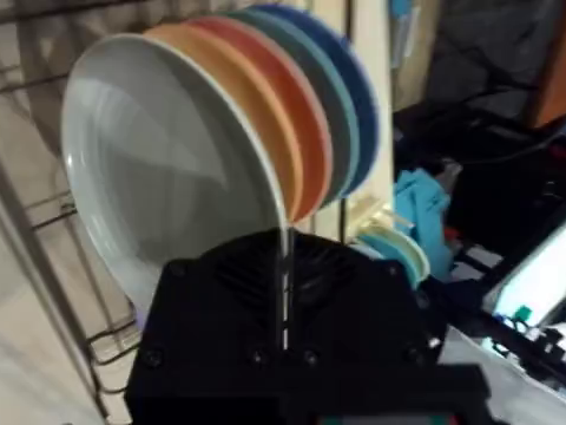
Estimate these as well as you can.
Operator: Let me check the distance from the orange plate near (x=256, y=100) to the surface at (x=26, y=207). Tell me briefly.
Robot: roughly 22.3 cm
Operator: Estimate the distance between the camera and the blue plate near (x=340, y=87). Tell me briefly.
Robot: Looks like 29.3 cm.
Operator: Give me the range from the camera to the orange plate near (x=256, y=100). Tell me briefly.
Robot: The camera is 26.5 cm from the orange plate near (x=256, y=100).
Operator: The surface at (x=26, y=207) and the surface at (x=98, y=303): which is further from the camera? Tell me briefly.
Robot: That's the surface at (x=98, y=303).
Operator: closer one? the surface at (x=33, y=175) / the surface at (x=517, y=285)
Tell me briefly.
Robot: The surface at (x=33, y=175), it seems.
